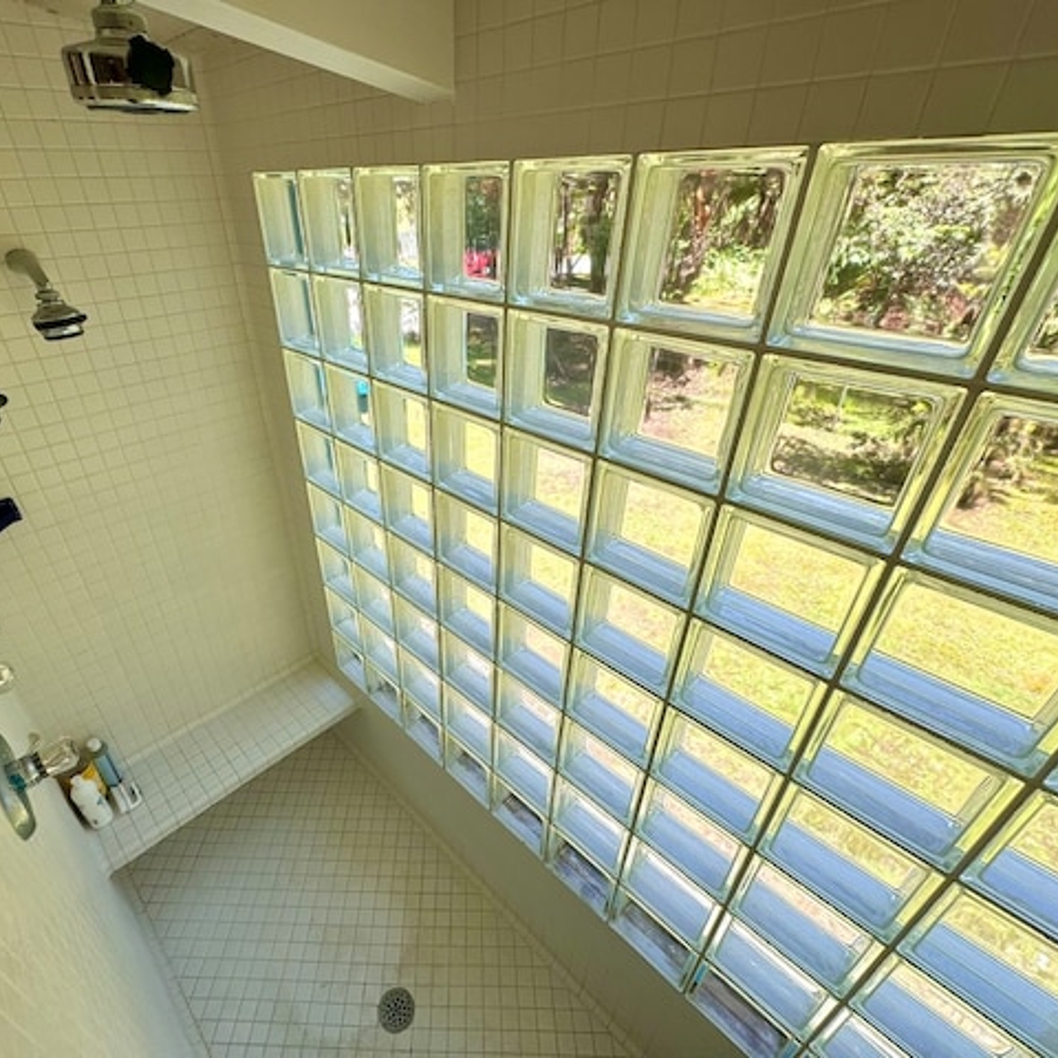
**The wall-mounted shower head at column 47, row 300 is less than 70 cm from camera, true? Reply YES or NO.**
NO

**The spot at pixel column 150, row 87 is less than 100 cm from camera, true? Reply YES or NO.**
YES

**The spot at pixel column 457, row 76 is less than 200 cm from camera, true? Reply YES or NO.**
YES

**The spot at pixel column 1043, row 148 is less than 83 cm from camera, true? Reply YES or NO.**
YES

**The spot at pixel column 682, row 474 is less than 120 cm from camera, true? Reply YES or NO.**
YES

